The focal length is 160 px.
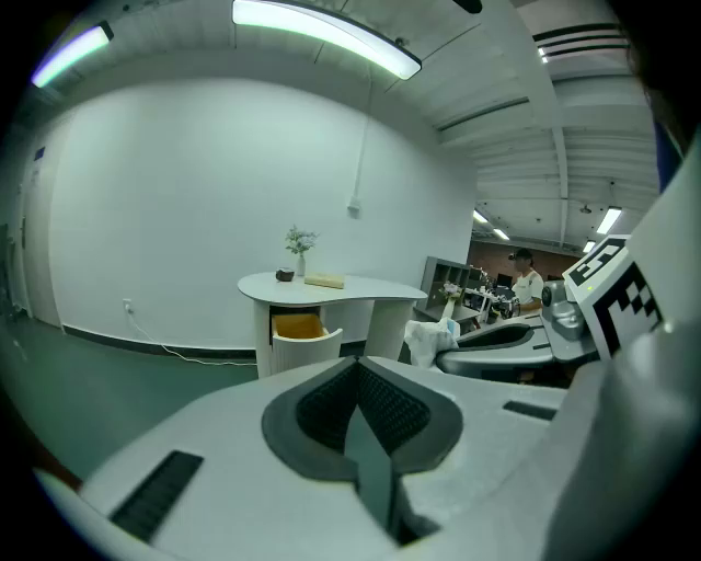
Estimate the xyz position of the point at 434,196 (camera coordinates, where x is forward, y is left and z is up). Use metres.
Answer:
(1.666, -0.920, 0.938)

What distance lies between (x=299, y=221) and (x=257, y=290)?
0.67 metres

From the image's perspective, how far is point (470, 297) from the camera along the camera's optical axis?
400.6 centimetres

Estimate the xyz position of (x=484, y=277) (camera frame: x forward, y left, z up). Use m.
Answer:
(3.643, -3.405, 0.023)

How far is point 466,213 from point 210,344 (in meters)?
3.27

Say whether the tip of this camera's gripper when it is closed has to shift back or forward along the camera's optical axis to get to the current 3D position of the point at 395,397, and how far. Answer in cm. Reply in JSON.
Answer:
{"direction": "back", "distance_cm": 4.4}

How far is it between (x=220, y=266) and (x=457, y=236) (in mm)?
2607

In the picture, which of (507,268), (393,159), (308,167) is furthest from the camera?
(507,268)

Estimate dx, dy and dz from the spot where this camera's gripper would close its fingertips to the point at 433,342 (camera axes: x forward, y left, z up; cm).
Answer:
(3.1, -6.7, -0.7)

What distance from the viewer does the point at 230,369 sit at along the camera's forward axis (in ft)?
3.33

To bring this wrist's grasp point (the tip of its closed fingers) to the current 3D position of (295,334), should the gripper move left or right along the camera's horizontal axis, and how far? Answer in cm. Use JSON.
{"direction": "left", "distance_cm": 31.7}

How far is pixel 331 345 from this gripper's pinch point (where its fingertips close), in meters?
0.50

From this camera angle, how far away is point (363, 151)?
1.20 metres

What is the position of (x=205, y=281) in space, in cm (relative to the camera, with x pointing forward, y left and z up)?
(93.3, 104.2, -1.7)

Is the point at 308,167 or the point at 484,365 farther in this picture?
the point at 308,167

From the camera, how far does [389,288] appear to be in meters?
1.15

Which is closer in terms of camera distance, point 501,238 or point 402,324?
point 402,324

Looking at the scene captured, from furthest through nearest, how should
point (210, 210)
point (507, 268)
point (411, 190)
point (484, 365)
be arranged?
point (507, 268) → point (411, 190) → point (210, 210) → point (484, 365)

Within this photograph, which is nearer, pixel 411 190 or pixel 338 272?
pixel 338 272

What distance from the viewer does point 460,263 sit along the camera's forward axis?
7.141ft

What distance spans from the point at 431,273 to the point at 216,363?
2.25 metres

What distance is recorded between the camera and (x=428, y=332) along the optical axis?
5.70 inches

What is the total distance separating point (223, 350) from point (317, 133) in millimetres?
1864

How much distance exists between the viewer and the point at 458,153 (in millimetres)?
1729

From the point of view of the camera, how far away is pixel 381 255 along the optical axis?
60.07 inches

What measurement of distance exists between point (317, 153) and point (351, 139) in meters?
0.34

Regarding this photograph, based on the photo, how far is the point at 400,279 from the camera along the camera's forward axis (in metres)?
1.70
